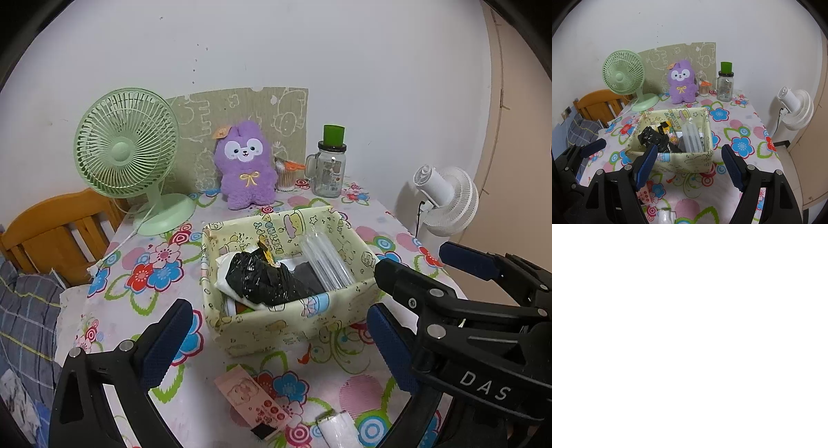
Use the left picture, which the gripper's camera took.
### What distance separates the box at 276,331 from the camera?
roughly 198 mm

### Teleop here, how wide is the plush at 247,165 so I can set the jaws?
roughly 129 mm

### quick check: the jar at 328,169 or the tube at 324,262 closer to cam?
the tube

### Tell me: the fan at 126,154 or the bag at 266,279, which is nearer the camera?
the bag

